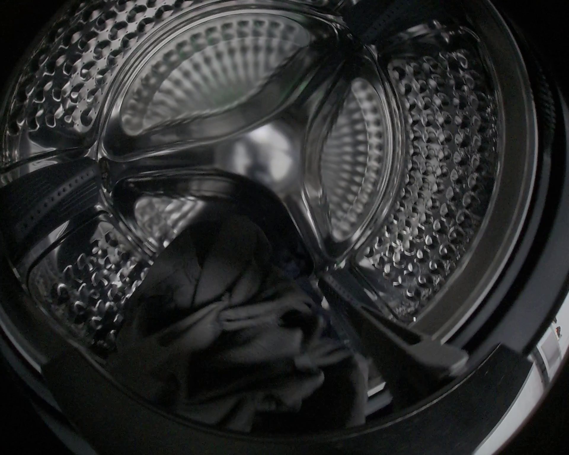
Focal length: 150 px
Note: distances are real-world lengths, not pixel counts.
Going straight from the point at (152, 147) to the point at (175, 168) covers 4 centimeters.
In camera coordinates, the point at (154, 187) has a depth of 17 centimeters.
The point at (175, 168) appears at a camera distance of 16 centimeters.
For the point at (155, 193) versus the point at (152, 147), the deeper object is the point at (155, 193).
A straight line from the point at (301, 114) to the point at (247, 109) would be 6 centimeters long.
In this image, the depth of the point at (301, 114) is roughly 15 centimeters.
